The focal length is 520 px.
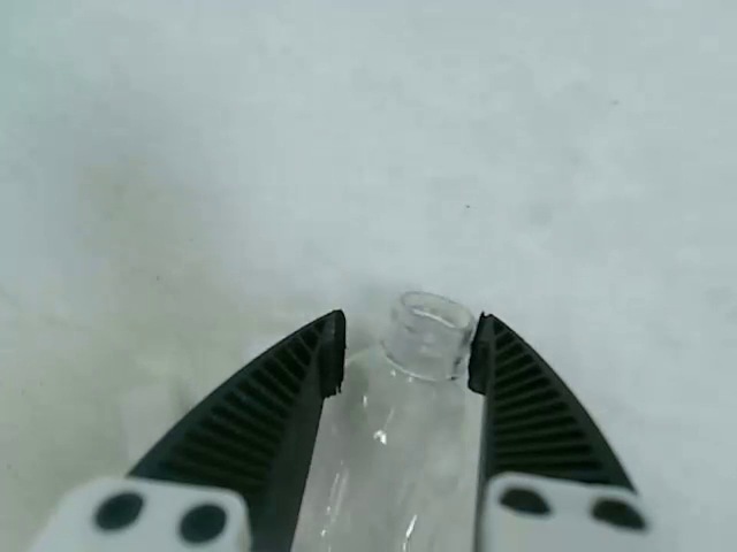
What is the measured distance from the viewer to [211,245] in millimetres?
164

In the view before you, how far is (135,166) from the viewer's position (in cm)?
16.0

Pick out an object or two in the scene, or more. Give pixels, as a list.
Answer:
- clear bottle (430, 332)

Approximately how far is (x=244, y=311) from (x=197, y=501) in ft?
0.312

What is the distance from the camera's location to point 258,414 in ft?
0.330

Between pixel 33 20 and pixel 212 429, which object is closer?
pixel 212 429

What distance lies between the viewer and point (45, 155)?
163mm

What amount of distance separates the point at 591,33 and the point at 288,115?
0.271ft

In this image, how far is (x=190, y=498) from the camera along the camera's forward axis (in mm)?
78

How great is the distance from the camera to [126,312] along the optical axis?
0.174 metres

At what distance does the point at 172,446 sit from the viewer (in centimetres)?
9.1

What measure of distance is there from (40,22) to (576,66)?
0.496 ft

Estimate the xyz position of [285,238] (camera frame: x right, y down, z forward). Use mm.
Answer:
(-29, -12, 160)

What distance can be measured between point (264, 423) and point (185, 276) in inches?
3.33

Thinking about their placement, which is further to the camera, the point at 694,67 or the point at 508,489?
the point at 694,67

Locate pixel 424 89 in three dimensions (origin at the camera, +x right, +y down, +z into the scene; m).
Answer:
(0.013, -0.051, 0.142)

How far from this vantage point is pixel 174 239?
16.5 cm

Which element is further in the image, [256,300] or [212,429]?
[256,300]
